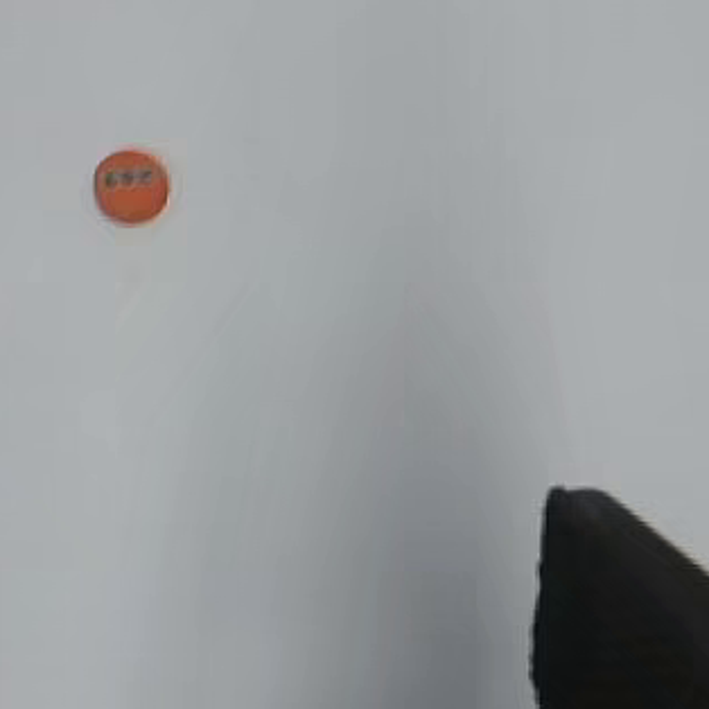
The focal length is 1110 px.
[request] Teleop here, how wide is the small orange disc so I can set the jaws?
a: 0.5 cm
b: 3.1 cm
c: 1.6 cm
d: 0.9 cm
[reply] b: 3.1 cm
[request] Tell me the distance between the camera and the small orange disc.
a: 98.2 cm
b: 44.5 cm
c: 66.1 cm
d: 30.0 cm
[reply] b: 44.5 cm
